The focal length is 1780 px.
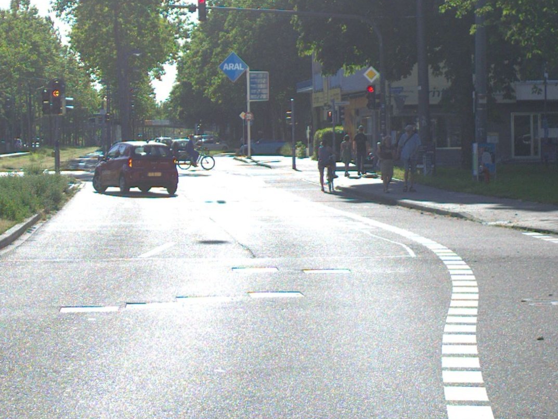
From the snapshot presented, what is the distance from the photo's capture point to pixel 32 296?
17422mm

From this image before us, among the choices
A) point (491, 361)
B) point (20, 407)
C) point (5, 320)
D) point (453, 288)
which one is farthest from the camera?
point (453, 288)

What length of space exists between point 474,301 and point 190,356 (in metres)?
4.95

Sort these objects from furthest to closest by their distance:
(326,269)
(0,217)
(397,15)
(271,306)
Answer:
(397,15), (0,217), (326,269), (271,306)

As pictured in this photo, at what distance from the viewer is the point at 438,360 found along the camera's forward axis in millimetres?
12472

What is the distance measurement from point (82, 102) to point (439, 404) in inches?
1903

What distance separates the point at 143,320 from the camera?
49.0 feet

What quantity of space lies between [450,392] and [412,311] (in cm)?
508

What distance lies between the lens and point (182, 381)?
37.4ft

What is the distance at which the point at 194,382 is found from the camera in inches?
448

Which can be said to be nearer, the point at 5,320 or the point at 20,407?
the point at 20,407

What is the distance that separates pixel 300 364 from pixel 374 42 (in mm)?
50157

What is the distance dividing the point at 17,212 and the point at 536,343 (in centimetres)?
1873

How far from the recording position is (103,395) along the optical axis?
35.3 feet

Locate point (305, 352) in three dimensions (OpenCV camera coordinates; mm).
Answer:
(188, 1022, 12882)

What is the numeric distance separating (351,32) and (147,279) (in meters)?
42.1

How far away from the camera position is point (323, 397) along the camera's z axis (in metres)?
10.7

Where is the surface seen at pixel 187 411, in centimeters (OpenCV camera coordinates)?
(-52, 114, 1016)

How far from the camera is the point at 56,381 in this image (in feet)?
37.2

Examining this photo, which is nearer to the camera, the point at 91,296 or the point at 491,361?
the point at 491,361

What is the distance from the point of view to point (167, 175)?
165ft

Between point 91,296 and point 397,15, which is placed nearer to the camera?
point 91,296

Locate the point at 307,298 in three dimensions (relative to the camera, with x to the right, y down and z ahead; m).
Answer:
(0.27, 0.85, 17.21)
